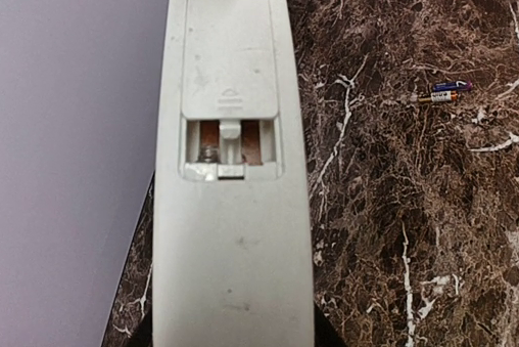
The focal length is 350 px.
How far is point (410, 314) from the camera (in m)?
0.25
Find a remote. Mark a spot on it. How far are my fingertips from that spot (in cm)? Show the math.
Where the fingertips would meet: at (233, 315), depth ≈ 9.2 cm
Remote: at (232, 262), depth ≈ 7.0 cm
Ahead = object depth − fingertip depth = 7.0 − 9.2 = -2.2 cm
Right of the fingertips ≈ -0.1 cm
Down from the fingertips ≈ -2.6 cm
Total distance = √(ahead² + right² + down²) = √((-2.2)² + (-0.1)² + (-2.6)²) = 3.4 cm
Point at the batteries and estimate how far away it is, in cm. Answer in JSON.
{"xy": [445, 95], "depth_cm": 31.1}
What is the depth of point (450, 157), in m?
0.29
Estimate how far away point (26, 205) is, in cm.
51.1
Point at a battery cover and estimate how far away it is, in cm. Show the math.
Pixel: (229, 36)
Edge pixels: (184, 37), (273, 37)
Span in pixels = 273 − 184 = 89 px
Physical span ≈ 2.4 cm
Distance = focal length × physical span / span in pixels = 350 × 2.4 / 89 = 9.4 cm
